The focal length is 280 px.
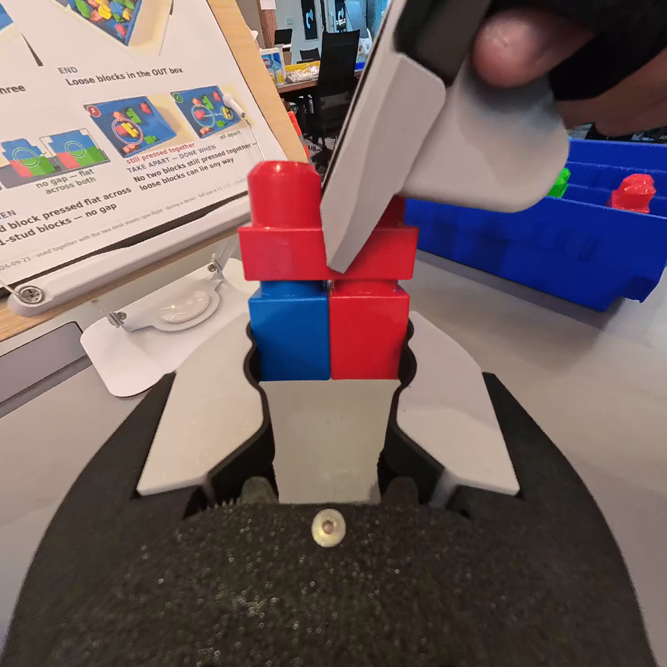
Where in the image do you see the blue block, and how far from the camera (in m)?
(288, 332), 0.112 m

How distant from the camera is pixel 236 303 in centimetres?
36.4

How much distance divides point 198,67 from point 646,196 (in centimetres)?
46.4

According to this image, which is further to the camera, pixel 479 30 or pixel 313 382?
pixel 313 382

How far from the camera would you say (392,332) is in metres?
0.11

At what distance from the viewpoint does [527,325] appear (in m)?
0.29

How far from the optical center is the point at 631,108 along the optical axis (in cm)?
9.0

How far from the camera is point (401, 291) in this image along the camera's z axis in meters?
0.11

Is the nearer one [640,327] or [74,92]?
[74,92]

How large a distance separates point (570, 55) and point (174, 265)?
51.0 centimetres

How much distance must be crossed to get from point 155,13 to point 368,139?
0.984 feet

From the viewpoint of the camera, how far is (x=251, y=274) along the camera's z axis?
10.4 centimetres

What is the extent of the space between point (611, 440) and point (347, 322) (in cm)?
23.2

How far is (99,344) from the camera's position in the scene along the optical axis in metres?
0.33

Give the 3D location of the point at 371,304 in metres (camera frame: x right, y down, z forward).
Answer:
(0.014, -0.011, 0.106)

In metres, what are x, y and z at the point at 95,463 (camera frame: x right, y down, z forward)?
(-0.054, 0.029, 0.063)

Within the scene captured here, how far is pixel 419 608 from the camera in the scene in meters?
0.04

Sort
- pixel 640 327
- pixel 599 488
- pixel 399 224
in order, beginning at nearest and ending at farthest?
pixel 399 224 < pixel 599 488 < pixel 640 327
